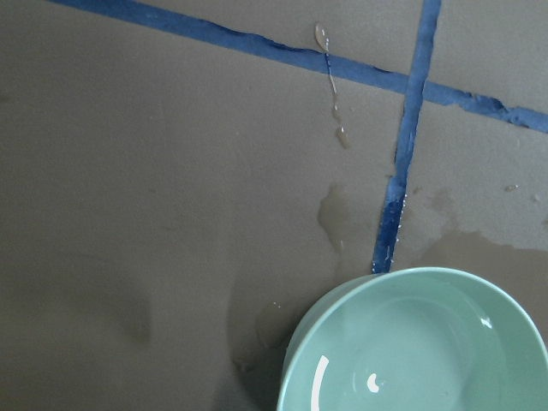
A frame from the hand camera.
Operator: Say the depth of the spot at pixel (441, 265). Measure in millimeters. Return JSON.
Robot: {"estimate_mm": 205}
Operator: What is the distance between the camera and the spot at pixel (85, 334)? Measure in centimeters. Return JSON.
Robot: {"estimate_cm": 17.9}
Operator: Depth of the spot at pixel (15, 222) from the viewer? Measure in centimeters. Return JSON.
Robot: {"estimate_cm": 17.3}
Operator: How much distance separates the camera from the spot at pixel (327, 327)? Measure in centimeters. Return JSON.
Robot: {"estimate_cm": 18.6}
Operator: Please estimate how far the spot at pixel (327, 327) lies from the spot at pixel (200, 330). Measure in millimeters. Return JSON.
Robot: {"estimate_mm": 59}
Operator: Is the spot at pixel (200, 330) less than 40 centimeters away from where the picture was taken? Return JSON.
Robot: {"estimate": true}
